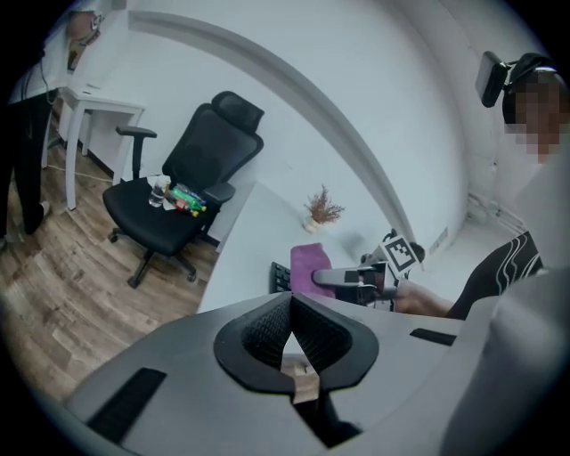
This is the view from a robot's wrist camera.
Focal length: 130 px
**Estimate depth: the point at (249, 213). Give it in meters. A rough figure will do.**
Estimated at 0.45m.

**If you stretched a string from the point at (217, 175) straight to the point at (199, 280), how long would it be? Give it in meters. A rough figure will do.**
I'd say 0.75m.

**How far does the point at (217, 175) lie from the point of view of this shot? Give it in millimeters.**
The depth is 752mm.

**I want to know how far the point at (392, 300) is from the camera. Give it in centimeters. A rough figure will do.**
18cm from the camera.

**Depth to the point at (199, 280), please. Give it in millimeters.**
Roughly 860mm.

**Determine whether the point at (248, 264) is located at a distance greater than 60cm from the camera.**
No.

